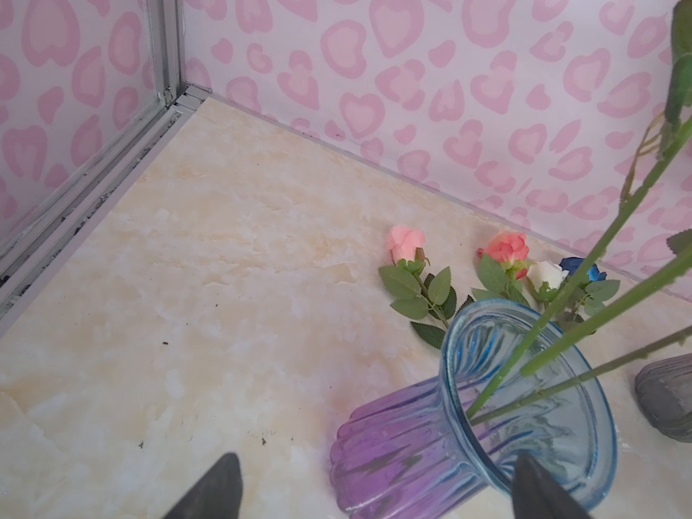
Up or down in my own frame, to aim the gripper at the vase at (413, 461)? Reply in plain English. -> To aim directly at the vase at (413, 461), the end effector must shift, in its own frame, down.
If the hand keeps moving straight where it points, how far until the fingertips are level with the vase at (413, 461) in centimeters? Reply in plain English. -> The axial distance from the jaws to the vase at (413, 461) is 8.9 cm.
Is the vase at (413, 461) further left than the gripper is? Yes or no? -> no
